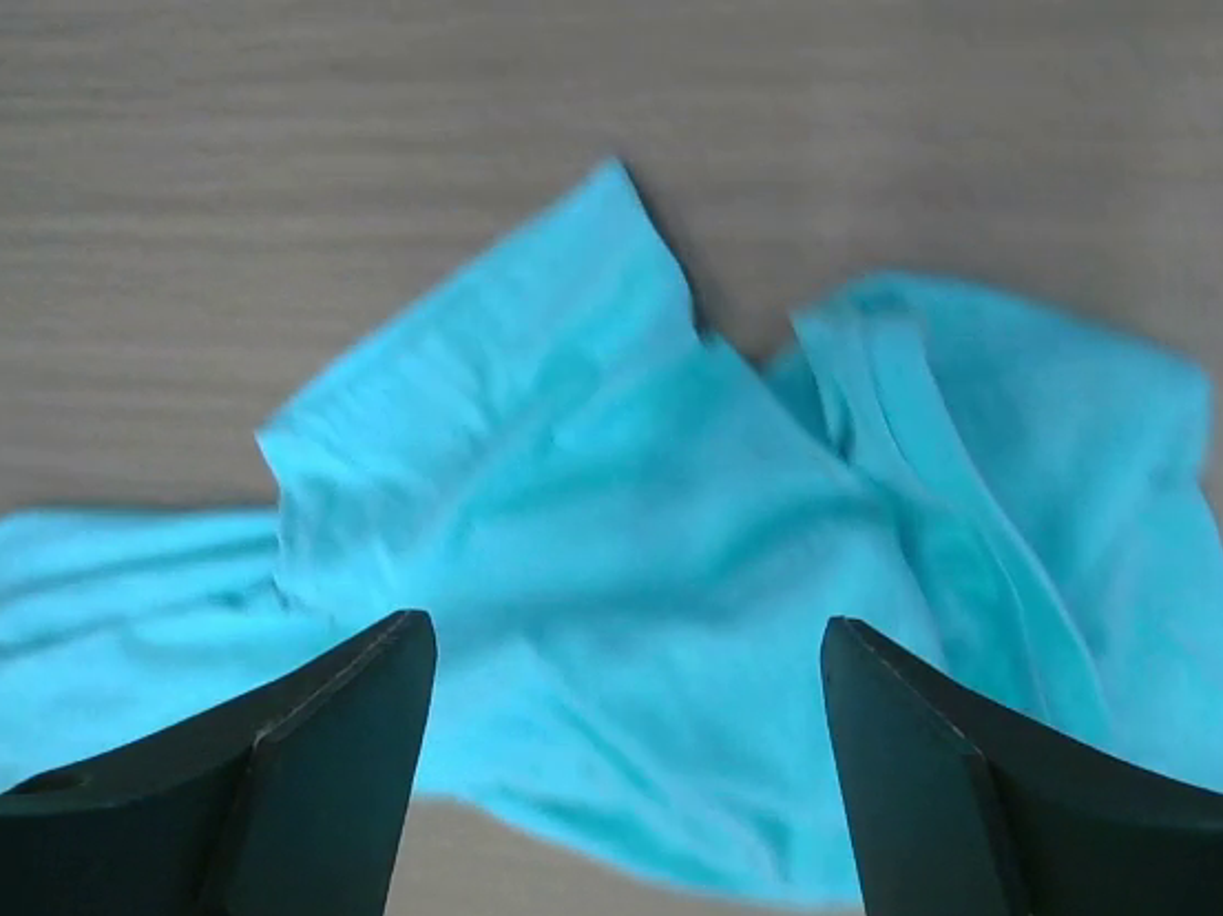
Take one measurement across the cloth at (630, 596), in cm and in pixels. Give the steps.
Physical size ≈ 20.6 cm
Edge pixels: (595, 857), (676, 260)
Size in pixels = √((676 - 595)² + (857 - 260)²) = 602 px
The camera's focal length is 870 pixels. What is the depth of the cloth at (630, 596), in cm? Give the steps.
Depth = focal length · physical size / size in pixels = 870 · 20.6 / 602 = 29.8 cm
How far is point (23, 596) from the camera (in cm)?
37.2
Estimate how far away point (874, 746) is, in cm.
11.7
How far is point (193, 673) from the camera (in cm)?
35.5
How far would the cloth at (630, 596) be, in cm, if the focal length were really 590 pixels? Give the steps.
Depth = focal length · physical size / size in pixels = 590 · 20.6 / 602 = 20.2 cm
